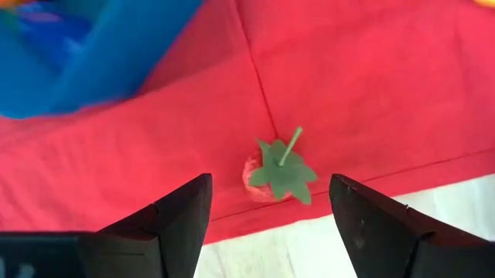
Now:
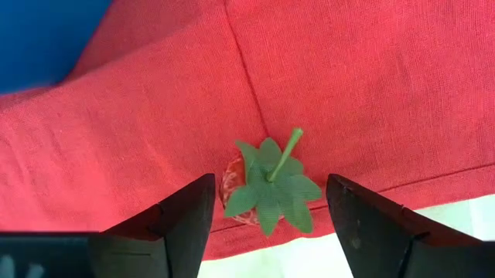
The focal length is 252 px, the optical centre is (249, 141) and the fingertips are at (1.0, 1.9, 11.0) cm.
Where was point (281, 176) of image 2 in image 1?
[288, 164]
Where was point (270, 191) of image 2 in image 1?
[280, 173]
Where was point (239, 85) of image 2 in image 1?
[257, 101]
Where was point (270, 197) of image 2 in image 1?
[280, 177]
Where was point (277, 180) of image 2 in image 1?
[284, 164]
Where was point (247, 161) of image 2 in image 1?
[264, 152]
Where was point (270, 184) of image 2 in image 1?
[280, 167]
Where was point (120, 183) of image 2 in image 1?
[164, 173]
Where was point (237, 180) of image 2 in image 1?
[256, 164]
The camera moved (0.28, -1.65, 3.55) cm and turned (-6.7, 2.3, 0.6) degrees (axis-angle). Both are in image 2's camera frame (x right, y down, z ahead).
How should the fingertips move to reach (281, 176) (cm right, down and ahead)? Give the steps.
Match in image 1: (288, 164)
Lens distortion: small
With the camera's turn undone = (288, 164) rotated by (6.7, -2.3, -0.6) degrees = (278, 134)
Parallax in y = 134 − 176 = -42 px
Pixels from centre = 134 − 141 = -7 px
Depth = (focal length × move down − pixels from centre × move ahead) / parallax = (252 × (-1.65) − (-7) × 3.55) / (-42) = (-415.8 − (-24.85)) / (-42) = -390.95 / (-42) = 9.3 cm
Right of the camera = (x − centre x) × depth / focal length = (281 − 249) × 9.3 / 252 = 1.2 cm
Down from the camera = (y − centre y) × depth / focal length = (176 − 141) × 9.3 / 252 = 1.3 cm
From the fingertips = (right, down, depth) − fingertips = (1.2, 1.3, 9.3) − (1.0, 1.9, 11.0) = (0.2, -0.6, -1.7) cm
Between the fingers? maybe
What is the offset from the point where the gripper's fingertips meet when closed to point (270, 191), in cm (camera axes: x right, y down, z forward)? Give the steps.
Match in image 1: (280, 173)
Lens distortion: small
With the camera's turn undone = (280, 173) rotated by (6.7, -2.3, -0.6) degrees = (270, 143)
Parallax in y = 143 − 191 = -48 px
Pixels from centre = 143 − 141 = 2 px
Depth = (focal length × move down − pixels from centre × move ahead) / parallax = (252 × (-1.65) − 2 × 3.55) / (-48) = (-415.8 − 7.1) / (-48) = -422.9 / (-48) = 8.8 cm
Right of the camera = (x − centre x) × depth / focal length = (270 − 249) × 8.8 / 252 = 0.7 cm
Down from the camera = (y − centre y) × depth / focal length = (191 − 141) × 8.8 / 252 = 1.7 cm
From the fingertips = (right, down, depth) − fingertips = (0.7, 1.7, 8.8) − (1.0, 1.9, 11.0) = (-0.3, -0.2, -2.2) cm
Between the fingers? yes
